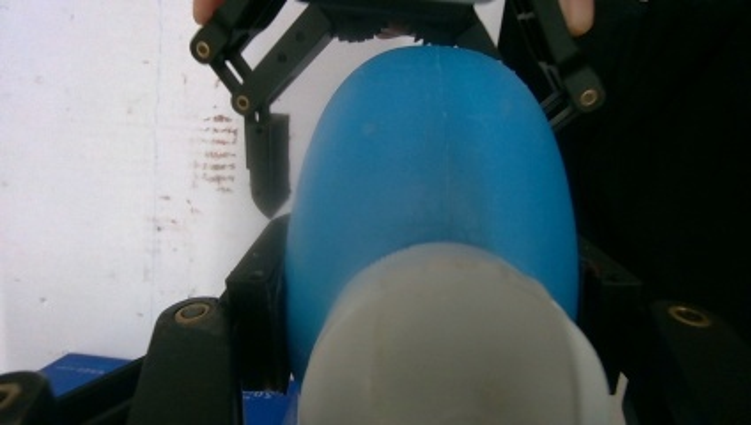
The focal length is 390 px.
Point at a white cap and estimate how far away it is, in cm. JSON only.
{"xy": [452, 346], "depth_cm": 5.2}
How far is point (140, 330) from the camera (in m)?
0.393
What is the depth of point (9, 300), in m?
0.395
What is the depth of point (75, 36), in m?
0.349
